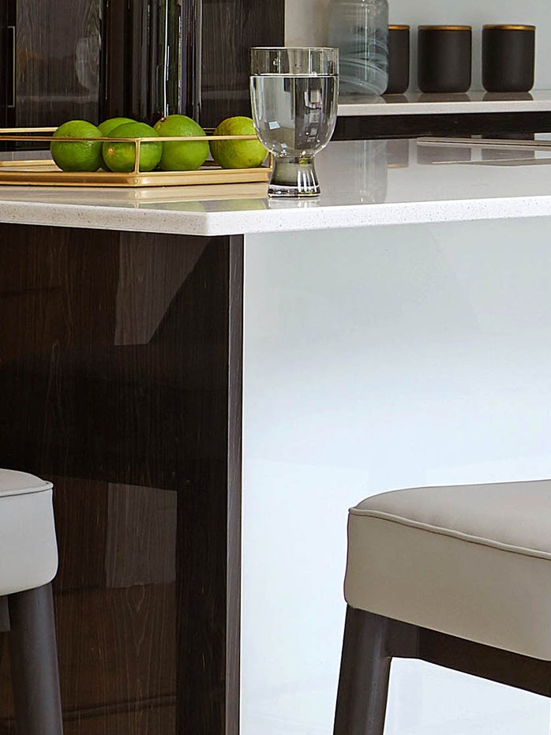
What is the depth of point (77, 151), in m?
3.857
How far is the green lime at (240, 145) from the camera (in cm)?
403.6
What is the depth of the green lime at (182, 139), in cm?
385.0
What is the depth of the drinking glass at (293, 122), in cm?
366.8
